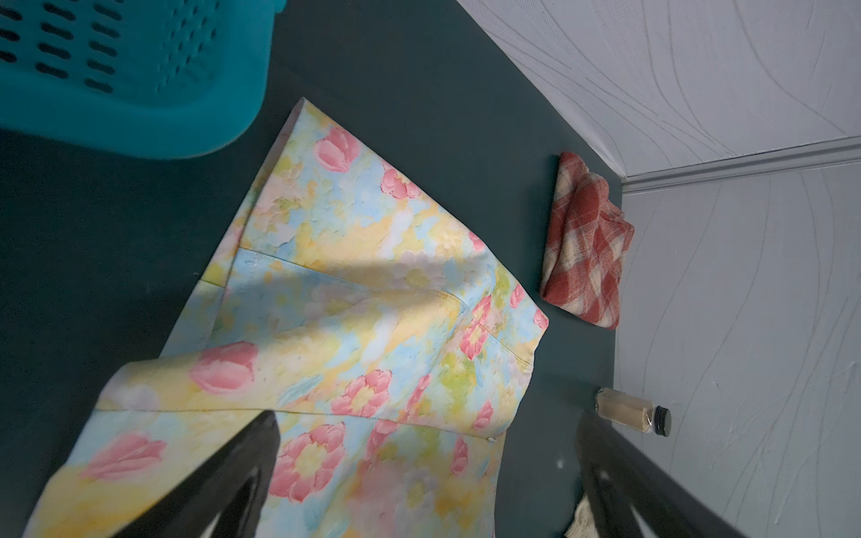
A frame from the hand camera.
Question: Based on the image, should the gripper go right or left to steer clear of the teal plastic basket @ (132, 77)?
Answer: Right

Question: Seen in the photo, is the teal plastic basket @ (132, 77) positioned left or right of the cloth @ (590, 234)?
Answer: Left

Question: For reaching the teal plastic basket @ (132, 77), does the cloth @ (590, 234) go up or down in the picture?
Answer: Up

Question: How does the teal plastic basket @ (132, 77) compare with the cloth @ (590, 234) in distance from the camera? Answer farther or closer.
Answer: Closer

